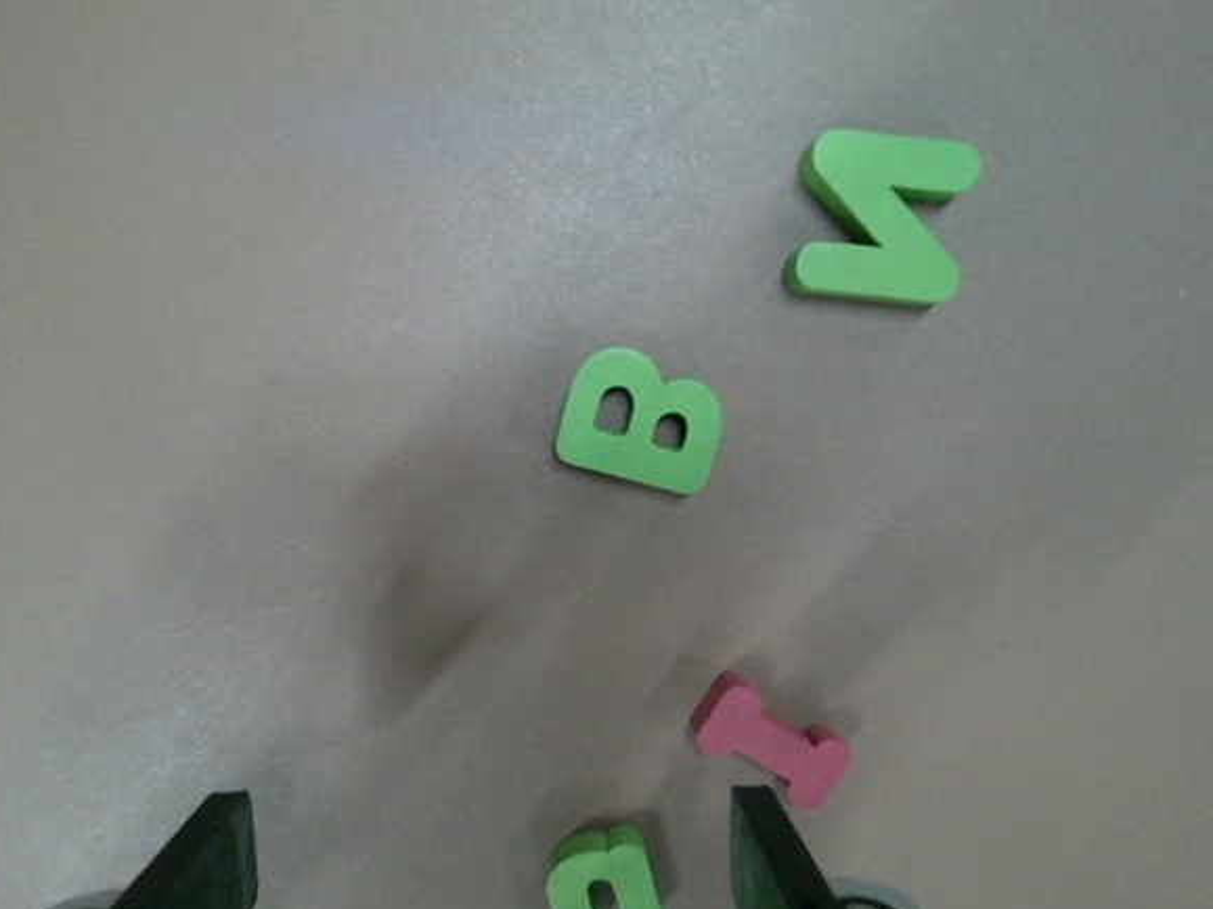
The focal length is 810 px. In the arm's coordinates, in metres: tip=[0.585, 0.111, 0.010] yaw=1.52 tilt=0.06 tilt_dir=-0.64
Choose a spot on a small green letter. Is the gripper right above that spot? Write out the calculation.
Small green letter: pixel (596, 857)
Spot straight below the gripper: (500, 762)
Gap right in the image ≈ 0.021 m
Gap up in the image ≈ -0.019 m
Image right, in the arm's axes = (cos(yaw), sin(yaw)) = (cos(1.52), sin(1.52)) = (0.051, 0.999)
Image up, in the arm's axes = (-sin(yaw), cos(yaw)) = (-0.999, 0.051)
Move = gap right × image right + gap up × image up = 0.021 × (0.051, 0.999) + (-0.019) × (-0.999, 0.051) = (0.020, 0.020) m
New position = tip + move = (0.585, 0.111) + (0.020, 0.020) = (0.605, 0.131) m
Length of the move = √(0.020² + 0.020²) = 0.028 m
Lined up (within 0.02 m)? 0.028 ≥ 0.02, so no
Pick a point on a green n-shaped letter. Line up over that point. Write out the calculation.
Green n-shaped letter: pixel (862, 176)
Spot straight below the gripper: (500, 762)
Gap right in the image ≈ 0.071 m
Gap up in the image ≈ 0.122 m
Image right, in the arm's axes = (cos(yaw), sin(yaw)) = (cos(1.52), sin(1.52)) = (0.051, 0.999)
Image up, in the arm's axes = (-sin(yaw), cos(yaw)) = (-0.999, 0.051)
Move = gap right × image right + gap up × image up = 0.071 × (0.051, 0.999) + 0.122 × (-0.999, 0.051) = (-0.118, 0.077) m
New position = tip + move = (0.585, 0.111) + (-0.118, 0.077) = (0.467, 0.188) m
Length of the move = √((-0.118)² + 0.077²) = 0.141 m
Already lined up (within 0.02 m)? 0.141 ≥ 0.02, so no
